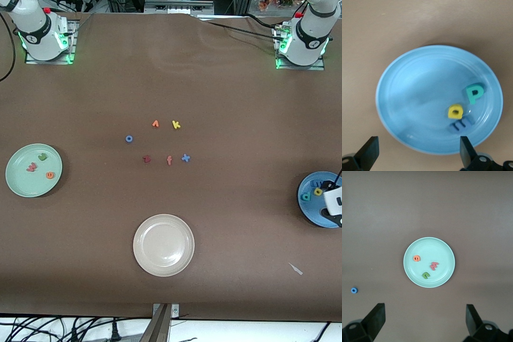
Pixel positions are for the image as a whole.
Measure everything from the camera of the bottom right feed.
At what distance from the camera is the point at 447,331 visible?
59.3 cm

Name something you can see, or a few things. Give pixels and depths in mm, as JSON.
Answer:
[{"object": "green plate", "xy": [444, 247], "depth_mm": 530}]

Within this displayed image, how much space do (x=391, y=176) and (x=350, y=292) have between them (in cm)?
50.6

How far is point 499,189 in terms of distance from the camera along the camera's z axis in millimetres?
489

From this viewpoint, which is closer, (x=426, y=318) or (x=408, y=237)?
(x=408, y=237)

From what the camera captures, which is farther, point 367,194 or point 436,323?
point 436,323

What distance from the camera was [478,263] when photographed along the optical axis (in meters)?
0.536

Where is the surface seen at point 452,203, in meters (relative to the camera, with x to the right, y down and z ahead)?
(0.092, -0.199, 0.514)

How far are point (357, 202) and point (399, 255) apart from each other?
0.258 meters

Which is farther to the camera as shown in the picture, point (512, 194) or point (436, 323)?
point (436, 323)

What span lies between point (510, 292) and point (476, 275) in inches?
6.21

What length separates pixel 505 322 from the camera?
0.559m

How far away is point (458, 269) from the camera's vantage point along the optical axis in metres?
0.548

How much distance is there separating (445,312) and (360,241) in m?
0.457

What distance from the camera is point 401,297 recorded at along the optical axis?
592 mm

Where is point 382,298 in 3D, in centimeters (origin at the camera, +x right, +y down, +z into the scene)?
(-19.3, 18.1, 60.2)

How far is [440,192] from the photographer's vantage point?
51.2 centimetres

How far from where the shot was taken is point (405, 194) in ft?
1.727
